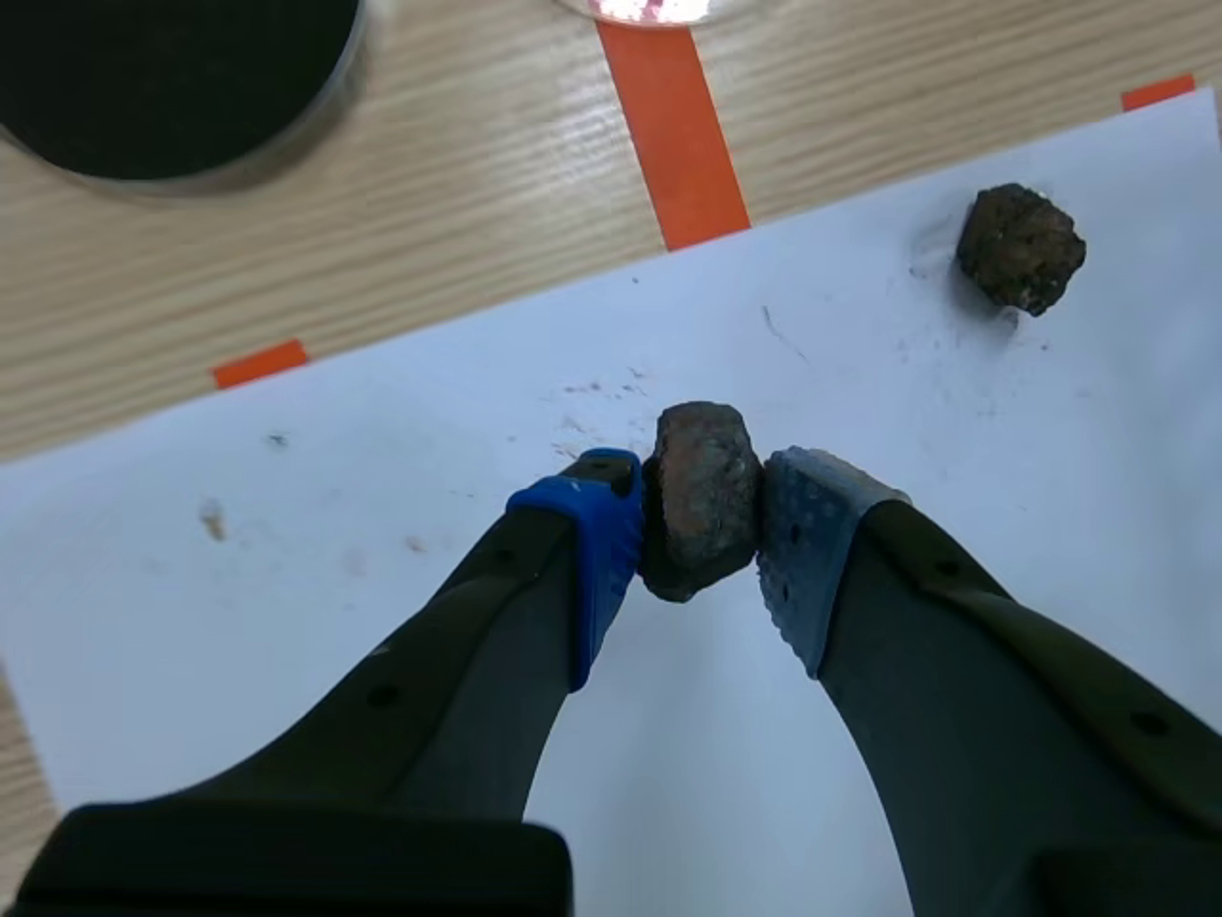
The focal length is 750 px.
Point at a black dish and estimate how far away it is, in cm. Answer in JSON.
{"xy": [172, 77], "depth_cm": 14.8}
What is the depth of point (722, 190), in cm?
16.7
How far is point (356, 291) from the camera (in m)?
0.159
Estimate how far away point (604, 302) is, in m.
0.165
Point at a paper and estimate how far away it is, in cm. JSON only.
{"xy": [344, 612], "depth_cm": 16.1}
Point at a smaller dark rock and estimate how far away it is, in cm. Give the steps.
Pixel: (1020, 245)
Edge pixels: (966, 216), (1068, 281)
Size in pixels = sqrt((1068 - 966)**2 + (281 - 216)**2) = 121 px
Real size ~ 2.6 cm
Distance = focal length * real size / size in pixels = 750 * 2.6 / 121 = 16.1 cm
